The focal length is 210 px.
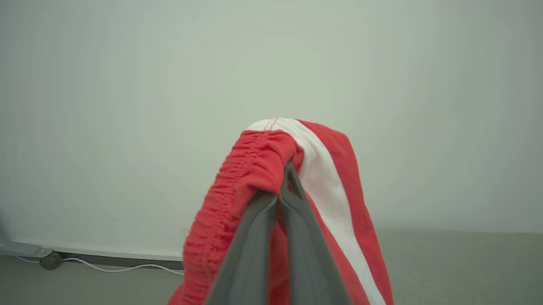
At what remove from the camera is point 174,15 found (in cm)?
49.0

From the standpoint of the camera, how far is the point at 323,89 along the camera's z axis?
0.558m

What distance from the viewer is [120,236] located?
0.669m

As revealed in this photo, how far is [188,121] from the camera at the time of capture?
57.4cm

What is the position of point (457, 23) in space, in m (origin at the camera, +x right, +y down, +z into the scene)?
(0.471, -0.324, 0.504)

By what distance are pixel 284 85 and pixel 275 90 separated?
0.026 meters

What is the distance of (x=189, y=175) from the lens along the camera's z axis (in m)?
0.622

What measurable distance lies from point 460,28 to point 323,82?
1.220 feet

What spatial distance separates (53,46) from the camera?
1.613ft

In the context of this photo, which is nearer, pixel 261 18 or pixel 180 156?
pixel 261 18

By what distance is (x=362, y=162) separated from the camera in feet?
1.956

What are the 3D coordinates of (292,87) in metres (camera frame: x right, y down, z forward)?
(0.055, -0.169, 0.556)

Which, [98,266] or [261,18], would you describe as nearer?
[261,18]

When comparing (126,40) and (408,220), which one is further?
(408,220)

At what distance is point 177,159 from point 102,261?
1.503 ft

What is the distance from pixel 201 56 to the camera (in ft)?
1.714

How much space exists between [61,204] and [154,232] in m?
0.293

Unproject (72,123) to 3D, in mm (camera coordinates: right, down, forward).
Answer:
(-546, -75, 556)

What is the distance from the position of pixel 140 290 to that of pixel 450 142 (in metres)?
1.036

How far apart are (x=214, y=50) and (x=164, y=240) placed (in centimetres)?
60.8

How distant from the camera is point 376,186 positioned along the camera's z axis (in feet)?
2.039
